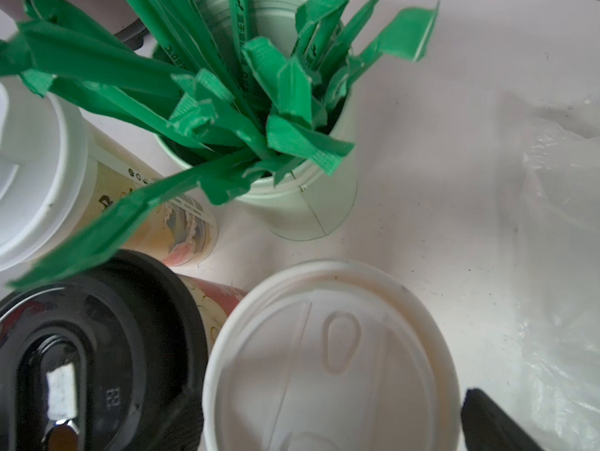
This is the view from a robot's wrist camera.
[request] Starting above the black lid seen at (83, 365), does the gripper need to move left in the image to reach the white-lidded cup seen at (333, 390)?
[reply] no
[request] Scanning the photo from left to right, which object comes up first: the black lid or the white-lidded cup?
[reply] the black lid
